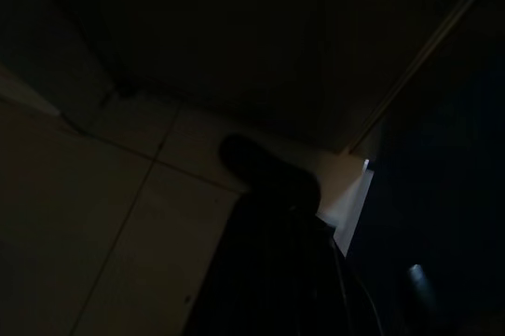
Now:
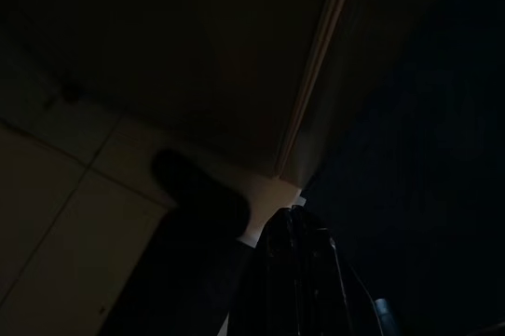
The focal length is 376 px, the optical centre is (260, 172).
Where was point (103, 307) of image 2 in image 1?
[188, 295]
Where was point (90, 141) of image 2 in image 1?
[153, 135]
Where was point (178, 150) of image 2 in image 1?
[242, 135]
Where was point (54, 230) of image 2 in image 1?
[127, 224]
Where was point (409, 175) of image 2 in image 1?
[471, 140]
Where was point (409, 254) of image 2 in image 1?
[483, 215]
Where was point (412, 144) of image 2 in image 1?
[469, 111]
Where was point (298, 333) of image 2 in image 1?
on the gripper
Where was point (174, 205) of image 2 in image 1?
[245, 189]
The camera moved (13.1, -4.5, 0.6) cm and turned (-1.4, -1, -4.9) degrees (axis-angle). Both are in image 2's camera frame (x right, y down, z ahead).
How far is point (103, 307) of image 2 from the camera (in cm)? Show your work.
Same point in image 1: (188, 295)
Lens distortion: small
Without the rotation = (188, 295) rotated by (1.4, 1, 4.9) degrees = (186, 278)
Parallax in x = 186 - 103 = 83 px
Pixels from centre = 186 - 260 = -74 px
Depth = (focal length * move right - pixels from centre * move ahead) / parallax = (376 * 13.1 - (-74) * 0.6) / 83 = (4925.6 - (-44.4)) / 83 = 4970 / 83 = 59.9 cm
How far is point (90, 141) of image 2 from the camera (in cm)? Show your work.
Same point in image 1: (153, 135)
Lens distortion: small
Without the rotation = (153, 135) rotated by (1.4, 1, 4.9) degrees = (164, 117)
Parallax in x = 164 - 90 = 74 px
Pixels from centre = 164 - 260 = -96 px
Depth = (focal length * move right - pixels from centre * move ahead) / parallax = (376 * 13.1 - (-96) * 0.6) / 74 = (4925.6 - (-57.6)) / 74 = 4983.2 / 74 = 67.3 cm
